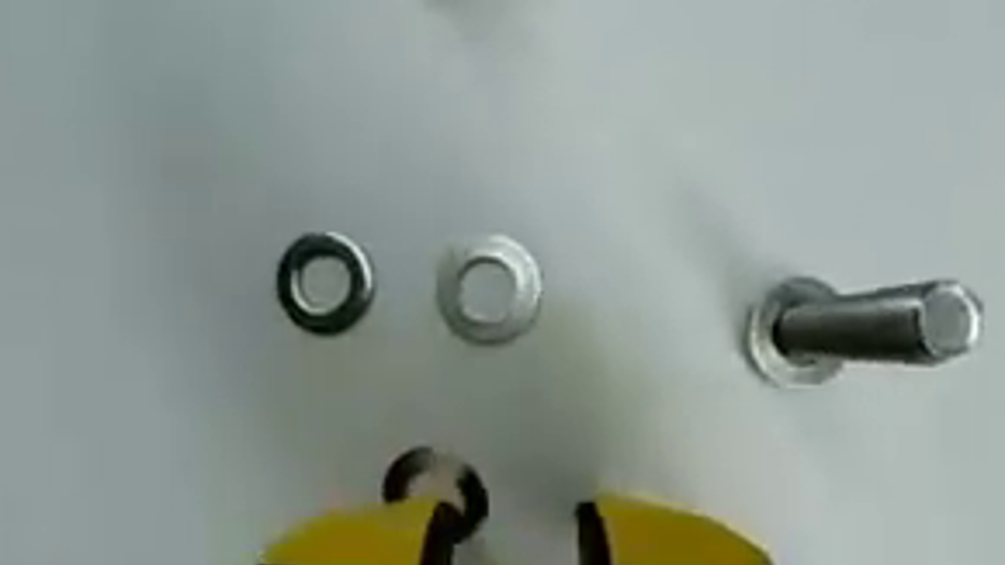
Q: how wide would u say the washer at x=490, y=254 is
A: 1.9cm wide.
